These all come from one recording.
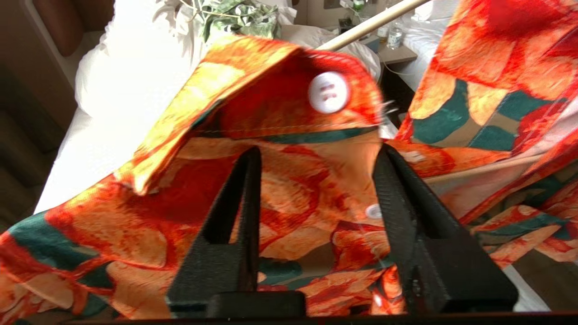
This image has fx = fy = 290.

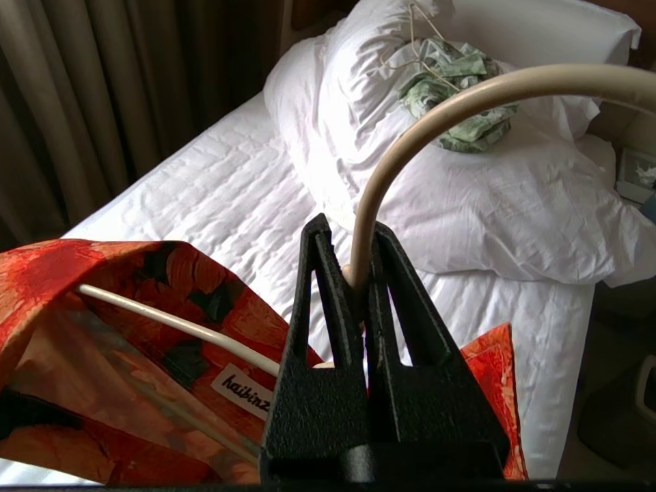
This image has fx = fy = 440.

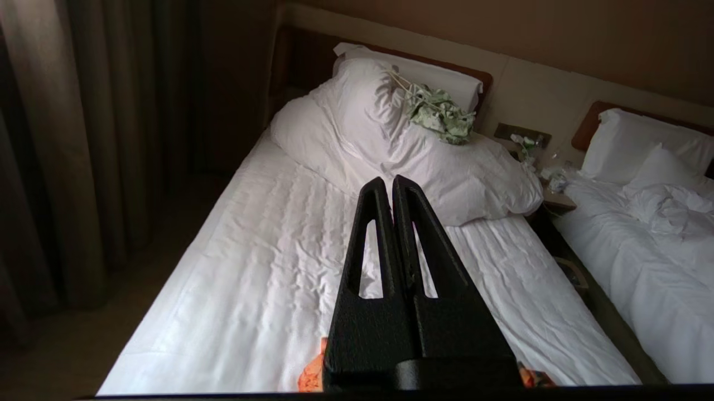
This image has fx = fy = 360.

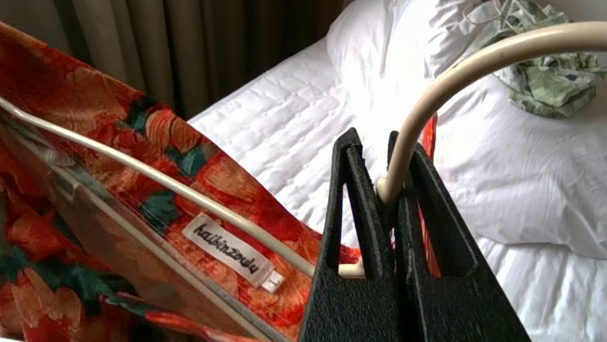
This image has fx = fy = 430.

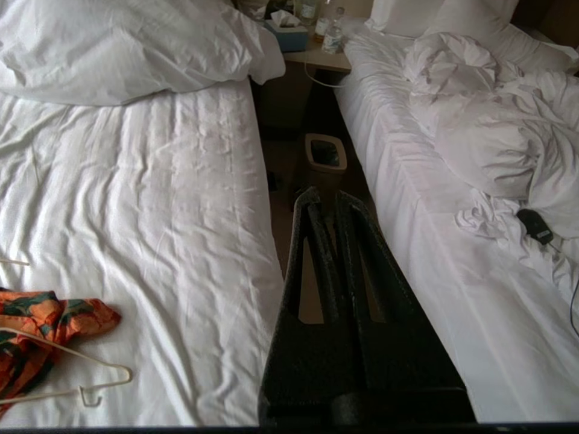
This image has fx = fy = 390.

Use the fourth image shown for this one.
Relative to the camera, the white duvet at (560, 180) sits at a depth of 3 ft.
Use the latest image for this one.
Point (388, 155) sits 4 ft from the camera.
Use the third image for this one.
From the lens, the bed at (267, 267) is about 3 ft away.
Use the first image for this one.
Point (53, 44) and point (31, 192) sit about 3 ft from each other.
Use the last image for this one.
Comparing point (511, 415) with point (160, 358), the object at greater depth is point (511, 415).
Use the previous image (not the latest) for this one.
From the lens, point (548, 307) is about 3 ft away.
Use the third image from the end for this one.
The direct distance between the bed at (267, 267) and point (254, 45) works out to 5 ft.
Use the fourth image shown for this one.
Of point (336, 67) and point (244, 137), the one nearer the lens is point (244, 137).
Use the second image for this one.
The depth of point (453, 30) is 4 ft.
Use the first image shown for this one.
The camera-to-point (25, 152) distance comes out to 5 ft.
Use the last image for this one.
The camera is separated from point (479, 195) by 4 ft.
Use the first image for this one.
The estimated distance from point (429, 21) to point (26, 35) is 7 ft.
